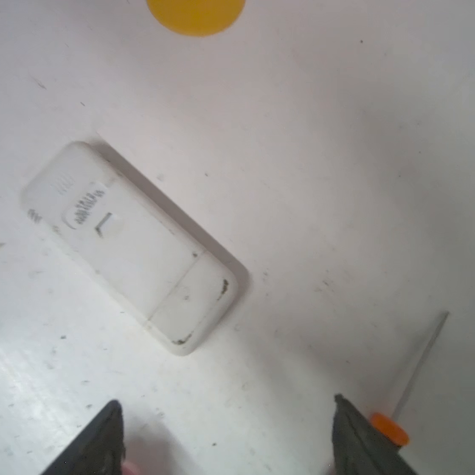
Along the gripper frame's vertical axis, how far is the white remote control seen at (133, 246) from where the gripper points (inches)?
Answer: Up: 0.6 in
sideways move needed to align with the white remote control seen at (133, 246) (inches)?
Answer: Left: 2.1 in
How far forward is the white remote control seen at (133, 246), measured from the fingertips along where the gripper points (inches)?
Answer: 3.4 in
